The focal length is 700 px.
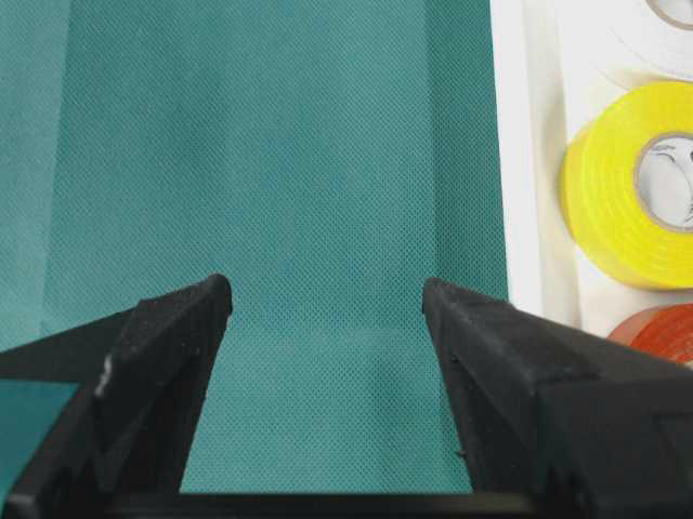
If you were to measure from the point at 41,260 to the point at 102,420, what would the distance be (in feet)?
0.531

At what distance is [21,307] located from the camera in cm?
23.1

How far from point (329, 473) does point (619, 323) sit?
117mm

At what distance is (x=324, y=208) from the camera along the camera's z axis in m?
0.249

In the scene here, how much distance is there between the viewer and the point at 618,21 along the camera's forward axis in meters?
0.252

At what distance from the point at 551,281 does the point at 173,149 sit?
0.142 meters

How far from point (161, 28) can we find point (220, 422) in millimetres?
140

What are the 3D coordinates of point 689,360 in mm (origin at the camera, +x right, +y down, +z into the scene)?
(118, 31, 239)

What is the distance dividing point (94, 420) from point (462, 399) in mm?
67

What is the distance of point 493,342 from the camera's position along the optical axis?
107 millimetres

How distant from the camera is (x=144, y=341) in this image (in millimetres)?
106

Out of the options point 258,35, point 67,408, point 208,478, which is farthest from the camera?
point 258,35

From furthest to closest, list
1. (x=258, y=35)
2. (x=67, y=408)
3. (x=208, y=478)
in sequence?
(x=258, y=35) > (x=208, y=478) > (x=67, y=408)

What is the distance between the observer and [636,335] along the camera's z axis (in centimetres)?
23.6

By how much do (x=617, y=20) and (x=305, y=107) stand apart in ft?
0.381

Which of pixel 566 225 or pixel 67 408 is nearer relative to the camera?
pixel 67 408

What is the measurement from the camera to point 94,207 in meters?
0.239

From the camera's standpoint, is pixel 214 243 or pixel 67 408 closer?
pixel 67 408

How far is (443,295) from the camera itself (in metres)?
0.138

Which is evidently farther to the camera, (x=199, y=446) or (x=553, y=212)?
(x=553, y=212)

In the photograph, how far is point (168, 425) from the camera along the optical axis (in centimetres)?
12.4

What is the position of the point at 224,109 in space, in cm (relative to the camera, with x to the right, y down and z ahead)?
(-4.2, -5.7, 24.9)

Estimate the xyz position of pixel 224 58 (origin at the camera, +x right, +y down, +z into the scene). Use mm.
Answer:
(-42, -75, 252)
